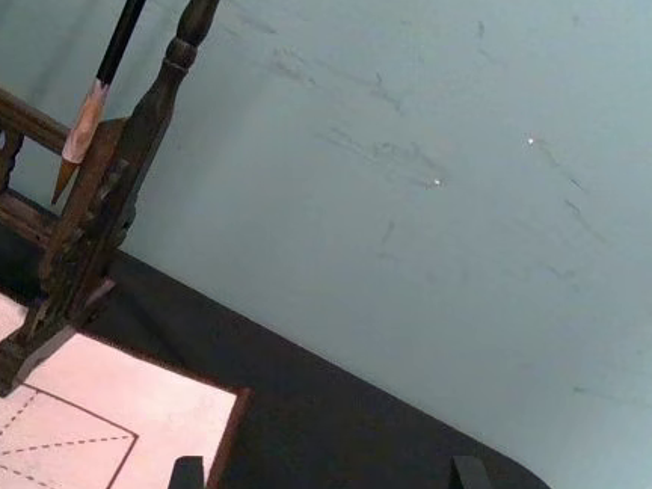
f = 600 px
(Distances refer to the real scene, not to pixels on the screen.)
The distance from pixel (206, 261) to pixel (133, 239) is 5.3 centimeters.
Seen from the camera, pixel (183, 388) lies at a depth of 31.2 centimeters.
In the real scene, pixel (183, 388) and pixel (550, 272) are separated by 25.9 centimeters, point to point.
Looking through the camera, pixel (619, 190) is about 39.6 centimeters away.
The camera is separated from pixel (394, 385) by 44.6 centimeters.
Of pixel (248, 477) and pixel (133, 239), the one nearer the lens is pixel (248, 477).
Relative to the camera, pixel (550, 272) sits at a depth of 41.6 centimeters.
